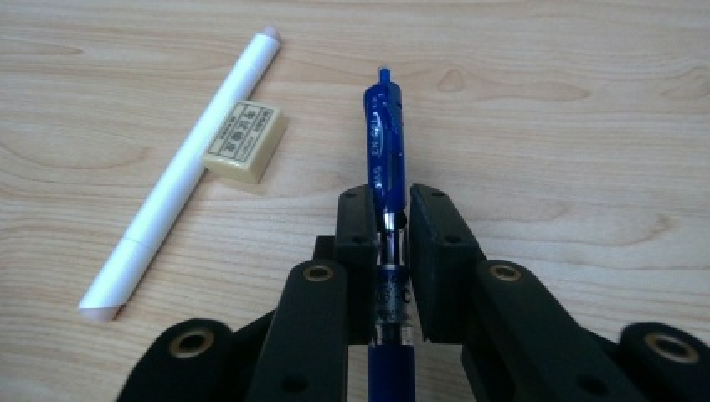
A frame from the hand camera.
distance from camera to pixel 302,124 = 6.4 inches
farther of pixel 642,39 and pixel 581,146 = Pixel 642,39
measured depth of pixel 491,225 = 5.2 inches
